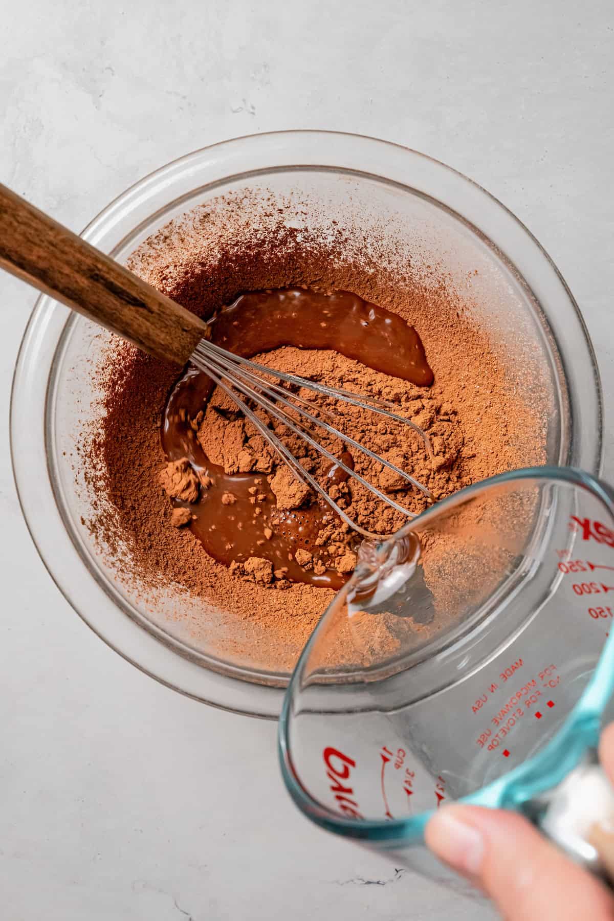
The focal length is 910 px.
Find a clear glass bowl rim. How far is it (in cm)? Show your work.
Position in the image: (208, 177)
Edge pixels: (42, 559), (470, 181)
Apparent span = √((470 - 42)² + (559 - 181)²) = 571 px
Actual span ≈ 24.1 cm
Depth = focal length × actual span / apparent span = 910 × 24.1 / 571 = 38.4 cm
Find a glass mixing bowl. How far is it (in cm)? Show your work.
Position in the image: (365, 209)
Edge pixels: (38, 545), (494, 200)
Apparent span = √((494 - 38)² + (545 - 200)²) = 572 px
Actual span ≈ 24.4 cm
Depth = focal length × actual span / apparent span = 910 × 24.4 / 572 = 38.8 cm
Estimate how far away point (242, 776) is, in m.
0.419
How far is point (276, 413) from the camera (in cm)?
38.6
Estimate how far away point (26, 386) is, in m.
0.392
